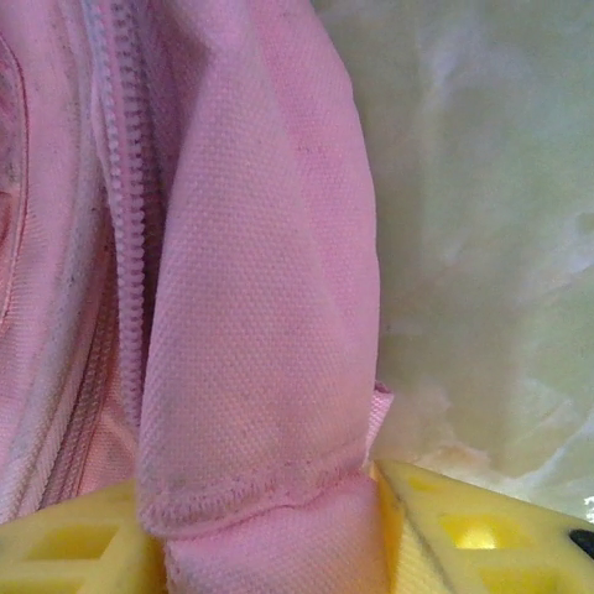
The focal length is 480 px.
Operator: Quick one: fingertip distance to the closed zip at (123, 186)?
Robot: 6.2 cm
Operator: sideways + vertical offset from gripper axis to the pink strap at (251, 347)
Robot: 0.4 cm left, 3.6 cm up
